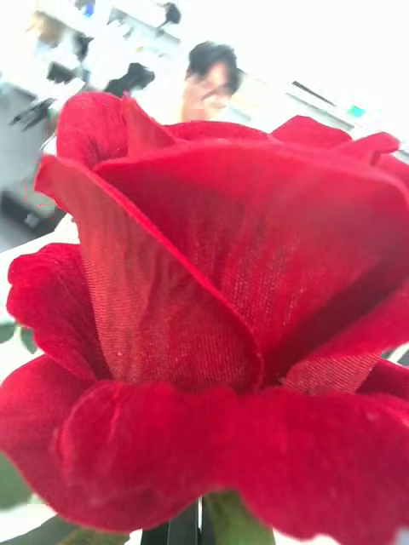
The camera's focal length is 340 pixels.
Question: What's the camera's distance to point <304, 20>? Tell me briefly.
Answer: Looks like 3.91 m.

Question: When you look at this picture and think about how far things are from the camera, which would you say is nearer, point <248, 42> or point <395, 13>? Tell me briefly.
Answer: The closer one is point <395, 13>.

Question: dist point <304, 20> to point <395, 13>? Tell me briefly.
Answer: roughly 1.05 m

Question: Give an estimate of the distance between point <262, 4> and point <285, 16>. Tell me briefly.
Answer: Approximately 0.30 m.

